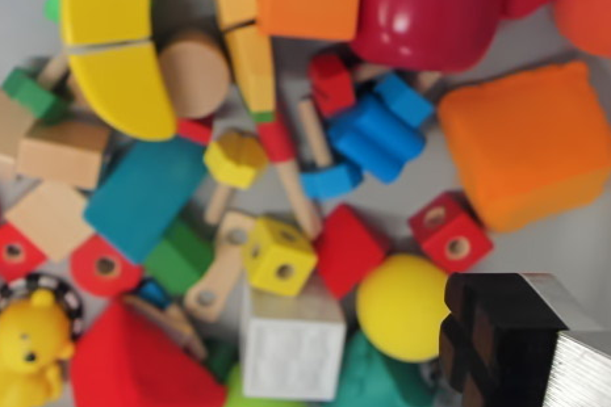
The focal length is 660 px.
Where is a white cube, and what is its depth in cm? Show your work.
Location: (292, 335)
Edge pixels: (293, 298), (293, 399)
Apparent span = 399 - 298 = 101 px
Actual span ≈ 6.2 cm
Depth = focal length · actual span / apparent span = 660 · 6.2 / 101 = 40.5 cm
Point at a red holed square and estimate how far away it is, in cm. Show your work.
Location: (450, 235)
Edge pixels: (425, 253), (473, 218)
Apparent span = √((473 - 425)² + (253 - 218)²) = 59 px
Actual span ≈ 3.5 cm
Depth = focal length · actual span / apparent span = 660 · 3.5 / 59 = 39.2 cm
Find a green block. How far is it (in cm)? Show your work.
Location: (180, 259)
Edge pixels: (160, 282), (198, 235)
Apparent span = √((198 - 160)² + (282 - 235)²) = 60 px
Actual span ≈ 3.6 cm
Depth = focal length · actual span / apparent span = 660 · 3.6 / 60 = 39.6 cm
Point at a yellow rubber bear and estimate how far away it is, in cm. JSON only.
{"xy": [17, 380], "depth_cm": 43.0}
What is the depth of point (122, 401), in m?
0.383
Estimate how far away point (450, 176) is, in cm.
41.6
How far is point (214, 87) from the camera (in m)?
0.351
